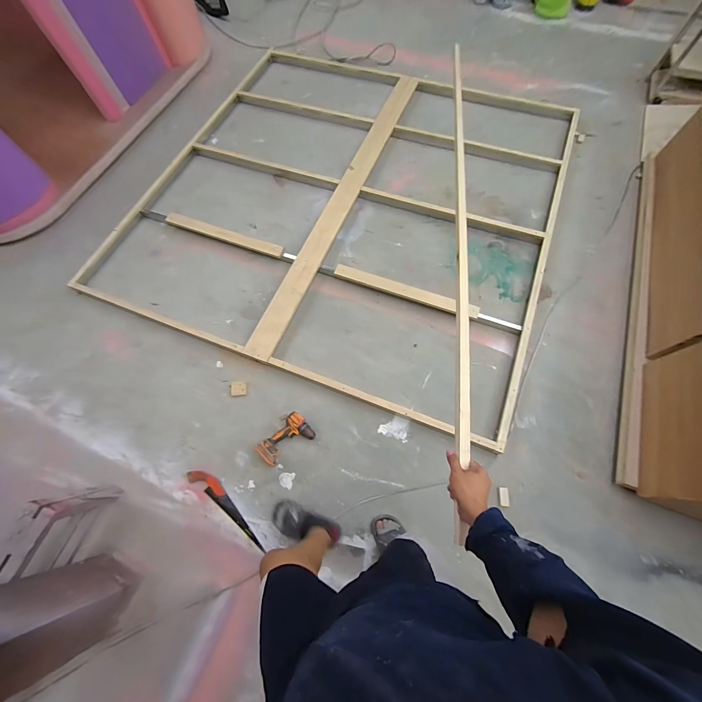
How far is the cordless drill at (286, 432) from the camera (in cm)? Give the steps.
Edge pixels: (260, 457), (307, 422)
Physical size ~ 25.9 cm
Apparent size = sqrt((307 - 260)**2 + (457 - 422)**2) = 59 px
Focal length ~ 310 px
Distance = focal length * physical size / apparent size = 310 * 25.9 / 59 = 136.1 cm
